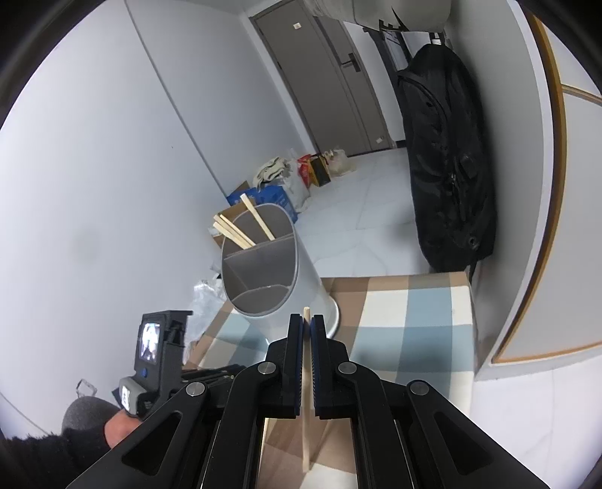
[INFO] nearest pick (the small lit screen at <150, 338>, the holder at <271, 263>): The small lit screen
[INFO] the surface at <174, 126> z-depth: 100.5 centimeters
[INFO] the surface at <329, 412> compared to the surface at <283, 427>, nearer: The surface at <329, 412>
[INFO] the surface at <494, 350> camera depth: 33.8 centimeters
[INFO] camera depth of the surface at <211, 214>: 126.5 centimeters
